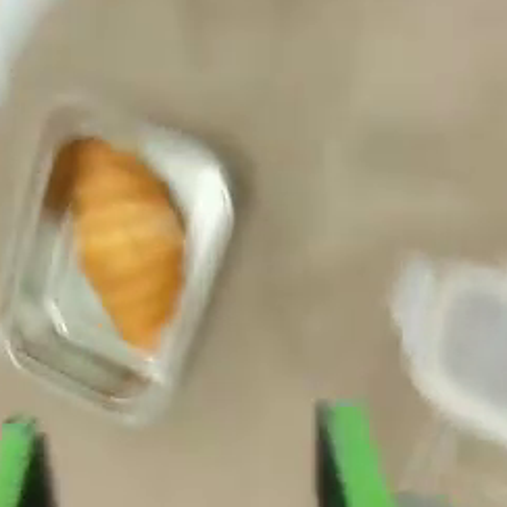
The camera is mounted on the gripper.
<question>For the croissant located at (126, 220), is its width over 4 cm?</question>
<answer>Yes.</answer>
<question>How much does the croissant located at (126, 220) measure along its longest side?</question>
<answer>13.3 cm.</answer>
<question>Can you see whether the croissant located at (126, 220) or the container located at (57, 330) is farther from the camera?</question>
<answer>The container.</answer>
